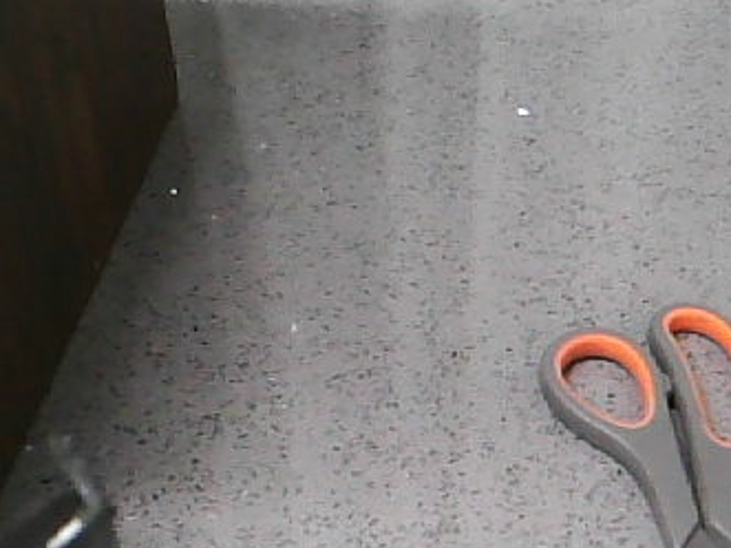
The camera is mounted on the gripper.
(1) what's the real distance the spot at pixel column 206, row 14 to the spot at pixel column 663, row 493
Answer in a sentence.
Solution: It comes to 358 millimeters.
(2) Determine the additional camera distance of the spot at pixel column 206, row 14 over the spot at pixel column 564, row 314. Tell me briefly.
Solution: by 171 millimeters
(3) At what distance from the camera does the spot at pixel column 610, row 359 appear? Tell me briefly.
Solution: 374 millimeters from the camera.
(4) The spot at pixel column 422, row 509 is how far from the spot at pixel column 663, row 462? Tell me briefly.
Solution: Roughly 76 millimeters in a straight line.
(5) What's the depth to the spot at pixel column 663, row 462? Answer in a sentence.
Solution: Its depth is about 330 millimeters.
